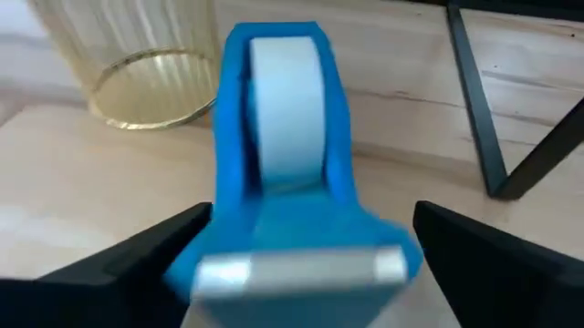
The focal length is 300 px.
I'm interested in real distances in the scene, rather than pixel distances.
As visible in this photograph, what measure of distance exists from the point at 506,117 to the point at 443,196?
80 mm

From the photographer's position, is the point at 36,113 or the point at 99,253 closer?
the point at 99,253

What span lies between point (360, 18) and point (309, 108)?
7.66 inches

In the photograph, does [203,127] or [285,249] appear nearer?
[285,249]

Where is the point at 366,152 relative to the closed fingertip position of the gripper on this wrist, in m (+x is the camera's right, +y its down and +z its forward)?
(0.028, -0.024, 0.044)

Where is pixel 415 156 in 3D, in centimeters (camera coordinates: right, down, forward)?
(6.4, -0.4, 15.2)

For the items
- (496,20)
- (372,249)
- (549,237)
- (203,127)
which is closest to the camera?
(372,249)

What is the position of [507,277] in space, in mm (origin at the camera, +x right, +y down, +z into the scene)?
(49, 26, 67)

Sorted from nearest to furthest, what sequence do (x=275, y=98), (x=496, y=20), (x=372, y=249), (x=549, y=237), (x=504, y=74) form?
(x=372, y=249) < (x=275, y=98) < (x=549, y=237) < (x=504, y=74) < (x=496, y=20)

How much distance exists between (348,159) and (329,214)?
0.070 feet

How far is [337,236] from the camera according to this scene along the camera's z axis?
70 mm

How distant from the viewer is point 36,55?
0.673 ft

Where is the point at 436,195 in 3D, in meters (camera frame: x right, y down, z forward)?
(0.068, 0.015, 0.137)

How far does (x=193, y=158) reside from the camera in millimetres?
149

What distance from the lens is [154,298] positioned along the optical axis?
0.223 feet

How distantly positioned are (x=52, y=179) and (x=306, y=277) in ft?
0.464

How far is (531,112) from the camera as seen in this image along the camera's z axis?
0.175 metres

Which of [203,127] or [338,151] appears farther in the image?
[203,127]

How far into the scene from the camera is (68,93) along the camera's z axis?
17.9cm

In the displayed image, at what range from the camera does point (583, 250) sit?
12.1 centimetres

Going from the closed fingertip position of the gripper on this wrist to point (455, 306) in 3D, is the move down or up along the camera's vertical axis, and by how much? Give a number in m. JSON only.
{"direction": "down", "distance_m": 0.023}

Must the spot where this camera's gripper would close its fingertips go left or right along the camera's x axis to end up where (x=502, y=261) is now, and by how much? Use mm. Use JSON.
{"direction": "right", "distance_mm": 38}

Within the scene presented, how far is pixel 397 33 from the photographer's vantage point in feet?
0.760

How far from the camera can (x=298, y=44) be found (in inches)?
4.01

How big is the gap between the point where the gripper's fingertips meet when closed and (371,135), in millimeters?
70

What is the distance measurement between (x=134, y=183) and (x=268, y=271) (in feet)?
0.343

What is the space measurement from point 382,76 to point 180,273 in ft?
0.580
